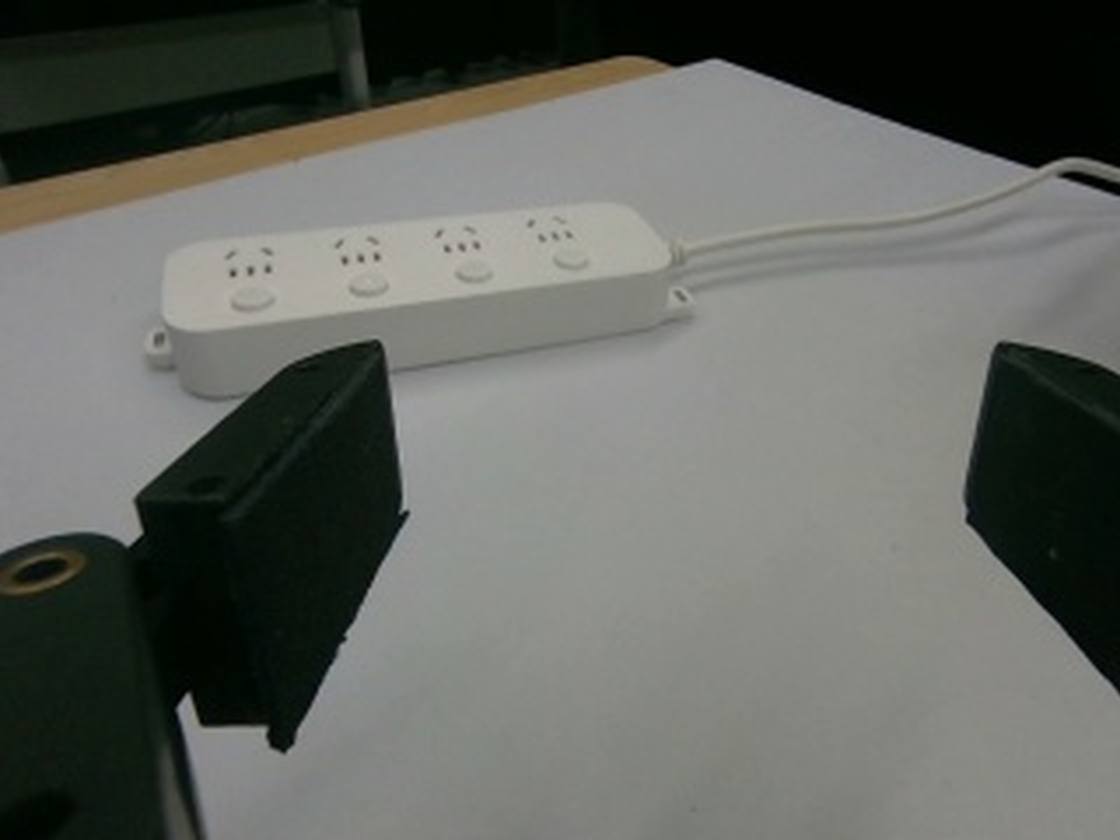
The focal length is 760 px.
### real length of the power strip (meters)? Return JSON.
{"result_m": 0.196}

### In this picture, how far from the camera is the power strip (meters)? Return JSON.
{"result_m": 0.302}

